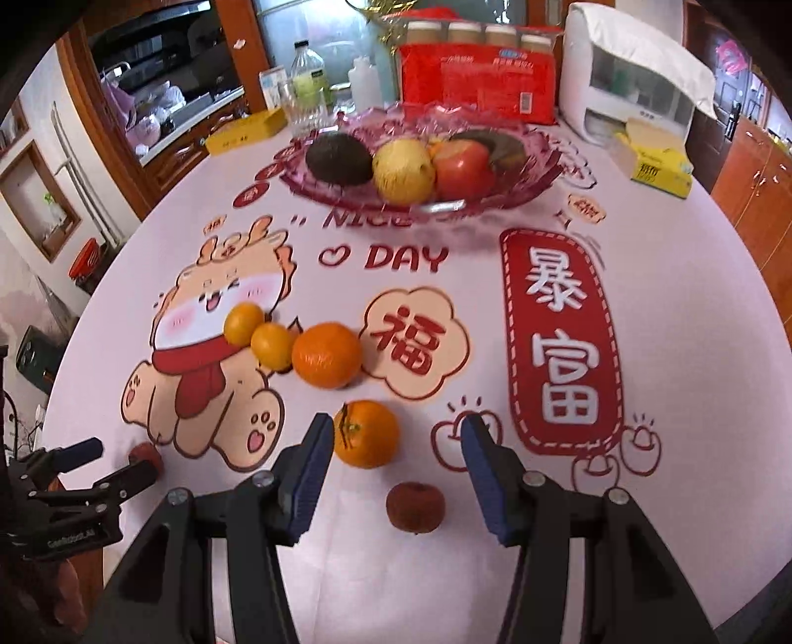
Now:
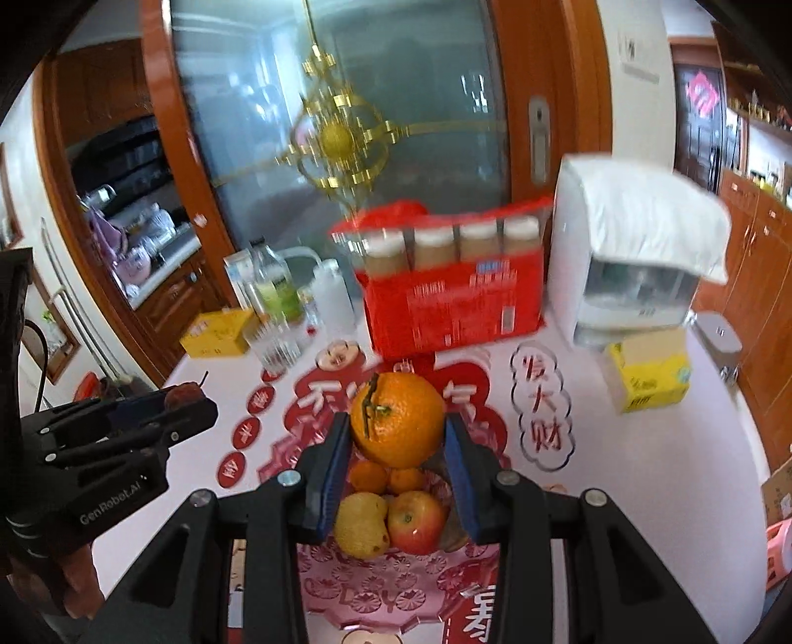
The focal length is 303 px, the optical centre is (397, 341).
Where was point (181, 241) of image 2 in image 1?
[193, 110]
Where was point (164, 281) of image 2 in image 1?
[174, 142]
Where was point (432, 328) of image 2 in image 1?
[460, 92]
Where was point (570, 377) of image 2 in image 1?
[584, 151]
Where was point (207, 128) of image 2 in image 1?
out of view
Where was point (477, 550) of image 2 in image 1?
[527, 183]
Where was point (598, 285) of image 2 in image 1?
[601, 84]
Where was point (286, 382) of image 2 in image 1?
hidden
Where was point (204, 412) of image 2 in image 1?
moved
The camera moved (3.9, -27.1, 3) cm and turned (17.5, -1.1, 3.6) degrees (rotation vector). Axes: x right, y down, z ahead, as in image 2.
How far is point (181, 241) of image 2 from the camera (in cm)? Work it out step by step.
Match in image 1: (193, 110)
Lens distortion: too large to triangulate
Estimated depth ~ 128.3 cm
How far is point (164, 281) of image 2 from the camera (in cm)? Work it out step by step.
Match in image 1: (174, 142)
Lens distortion: too large to triangulate
Estimated depth ~ 114.7 cm
